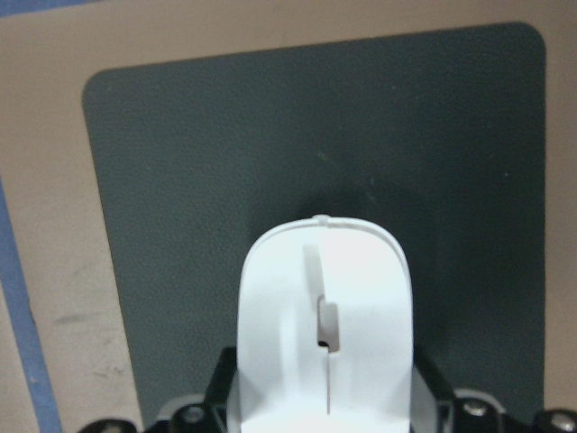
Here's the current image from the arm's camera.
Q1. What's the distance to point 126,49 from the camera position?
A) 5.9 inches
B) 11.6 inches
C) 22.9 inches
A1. A

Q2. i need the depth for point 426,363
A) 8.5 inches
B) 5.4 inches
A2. B

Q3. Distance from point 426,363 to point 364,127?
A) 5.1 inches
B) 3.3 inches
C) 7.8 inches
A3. B

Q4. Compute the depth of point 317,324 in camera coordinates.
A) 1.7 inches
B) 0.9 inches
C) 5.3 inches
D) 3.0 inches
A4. C

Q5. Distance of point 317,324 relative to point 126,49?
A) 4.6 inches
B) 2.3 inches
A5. A

